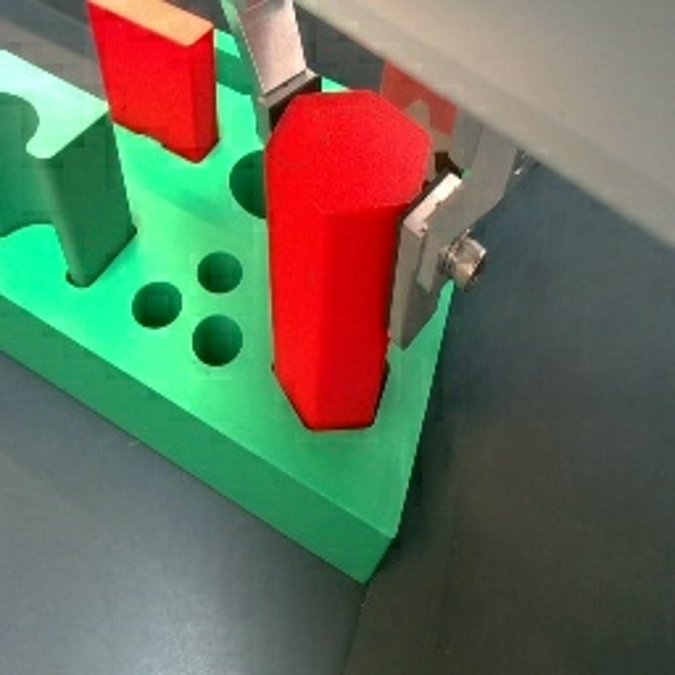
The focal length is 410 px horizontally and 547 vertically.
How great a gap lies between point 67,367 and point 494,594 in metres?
0.20

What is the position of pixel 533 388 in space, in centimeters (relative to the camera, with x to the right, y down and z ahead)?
(9.4, 1.8, 18.9)

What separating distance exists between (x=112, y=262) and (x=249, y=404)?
89 mm

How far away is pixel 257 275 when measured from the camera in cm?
20.5

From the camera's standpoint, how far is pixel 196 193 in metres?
0.23

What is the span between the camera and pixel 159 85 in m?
0.22

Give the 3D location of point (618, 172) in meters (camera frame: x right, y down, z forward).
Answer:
(0.044, -0.019, 0.062)

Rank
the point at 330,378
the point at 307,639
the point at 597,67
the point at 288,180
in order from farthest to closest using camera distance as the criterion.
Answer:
the point at 307,639
the point at 330,378
the point at 288,180
the point at 597,67

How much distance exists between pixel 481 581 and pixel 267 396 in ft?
0.33

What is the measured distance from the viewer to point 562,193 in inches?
10.35

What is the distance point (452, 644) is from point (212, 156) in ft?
0.73

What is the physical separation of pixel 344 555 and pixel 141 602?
88 millimetres

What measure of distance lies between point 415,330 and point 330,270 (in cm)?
3.5

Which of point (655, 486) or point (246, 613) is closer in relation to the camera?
point (655, 486)

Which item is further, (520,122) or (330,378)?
(330,378)

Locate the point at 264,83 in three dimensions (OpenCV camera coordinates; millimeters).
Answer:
(-22, -65, 138)

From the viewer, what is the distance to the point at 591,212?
23.4 cm

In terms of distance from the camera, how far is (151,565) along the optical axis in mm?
181

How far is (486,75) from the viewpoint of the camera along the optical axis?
0.07m

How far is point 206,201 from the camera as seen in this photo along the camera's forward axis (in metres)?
0.23

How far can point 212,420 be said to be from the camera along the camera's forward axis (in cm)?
16.5

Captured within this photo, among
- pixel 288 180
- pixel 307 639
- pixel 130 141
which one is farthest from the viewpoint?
pixel 130 141

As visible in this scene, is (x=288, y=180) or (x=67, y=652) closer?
(x=288, y=180)
